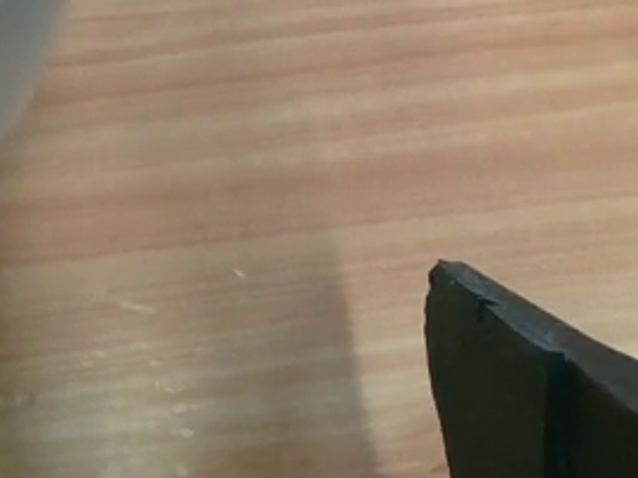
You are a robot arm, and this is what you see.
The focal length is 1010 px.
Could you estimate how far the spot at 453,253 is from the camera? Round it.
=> 20 cm.
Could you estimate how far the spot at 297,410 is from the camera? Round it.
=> 18 cm.
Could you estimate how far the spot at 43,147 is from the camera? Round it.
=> 18 cm.
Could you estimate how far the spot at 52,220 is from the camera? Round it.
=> 17 cm.
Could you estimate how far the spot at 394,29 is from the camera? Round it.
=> 21 cm.
